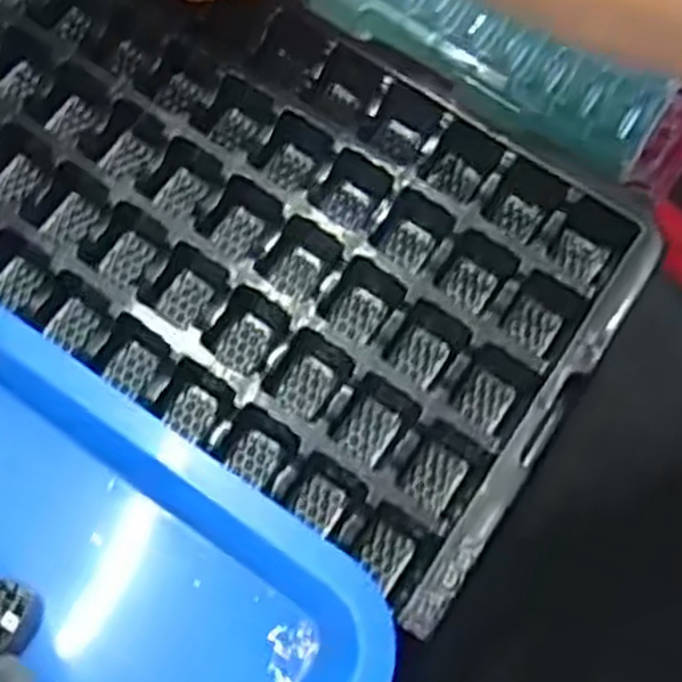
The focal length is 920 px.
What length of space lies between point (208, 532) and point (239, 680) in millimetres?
57

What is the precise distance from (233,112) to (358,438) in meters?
0.164

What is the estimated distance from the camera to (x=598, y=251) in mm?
432

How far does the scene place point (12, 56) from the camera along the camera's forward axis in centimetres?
41.9

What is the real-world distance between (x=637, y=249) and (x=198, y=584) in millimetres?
228

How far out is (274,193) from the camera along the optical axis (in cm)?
39.8

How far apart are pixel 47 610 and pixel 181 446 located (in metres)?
0.085

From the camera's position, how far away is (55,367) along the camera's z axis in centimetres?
35.5

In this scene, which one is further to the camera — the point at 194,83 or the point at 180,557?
the point at 194,83

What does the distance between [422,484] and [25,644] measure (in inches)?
6.73

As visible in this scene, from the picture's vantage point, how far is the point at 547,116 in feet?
1.439

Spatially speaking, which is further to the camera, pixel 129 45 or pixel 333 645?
pixel 129 45

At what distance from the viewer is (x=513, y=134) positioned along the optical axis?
41.5 centimetres

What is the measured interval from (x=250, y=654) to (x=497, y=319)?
0.168 m

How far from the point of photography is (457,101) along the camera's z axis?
416 millimetres

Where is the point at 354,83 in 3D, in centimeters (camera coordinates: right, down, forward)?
(0.6, -12.5, 44.4)

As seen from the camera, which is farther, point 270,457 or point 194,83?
point 194,83

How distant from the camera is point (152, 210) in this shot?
0.386 meters

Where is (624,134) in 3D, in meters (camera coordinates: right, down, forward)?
(0.130, -0.097, 0.445)

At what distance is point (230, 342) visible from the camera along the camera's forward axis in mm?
400

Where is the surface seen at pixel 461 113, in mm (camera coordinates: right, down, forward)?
(53, -102, 416)
